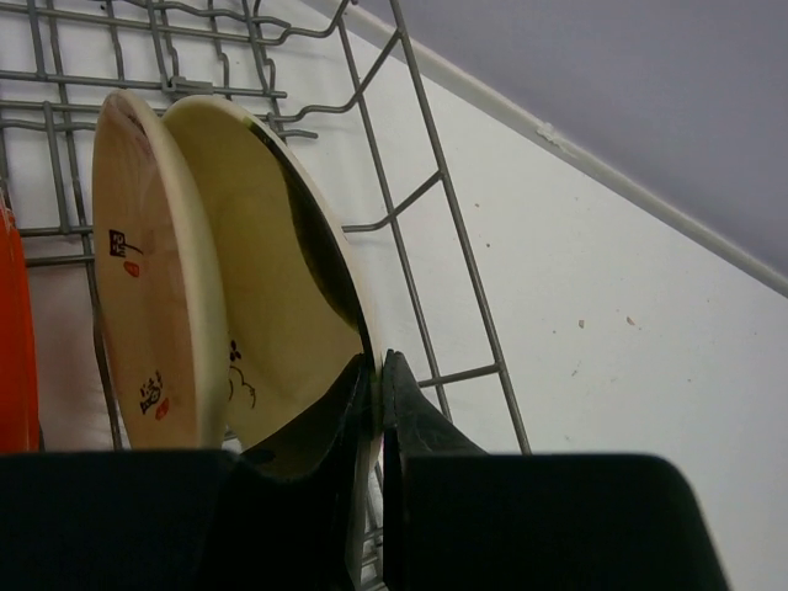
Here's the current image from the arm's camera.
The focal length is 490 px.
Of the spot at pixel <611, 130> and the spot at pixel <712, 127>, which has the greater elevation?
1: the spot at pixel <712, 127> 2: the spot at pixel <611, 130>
1
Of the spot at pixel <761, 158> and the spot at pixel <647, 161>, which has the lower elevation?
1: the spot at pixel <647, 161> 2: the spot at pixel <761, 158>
1
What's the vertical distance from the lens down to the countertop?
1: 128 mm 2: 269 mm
2
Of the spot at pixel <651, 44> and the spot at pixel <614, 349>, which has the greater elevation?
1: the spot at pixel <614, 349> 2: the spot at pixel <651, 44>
2
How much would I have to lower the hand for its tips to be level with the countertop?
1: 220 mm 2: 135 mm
2
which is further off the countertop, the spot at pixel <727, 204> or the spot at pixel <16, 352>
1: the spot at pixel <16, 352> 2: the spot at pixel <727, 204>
1
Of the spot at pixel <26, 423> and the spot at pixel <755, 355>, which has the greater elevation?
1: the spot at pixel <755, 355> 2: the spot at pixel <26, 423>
2
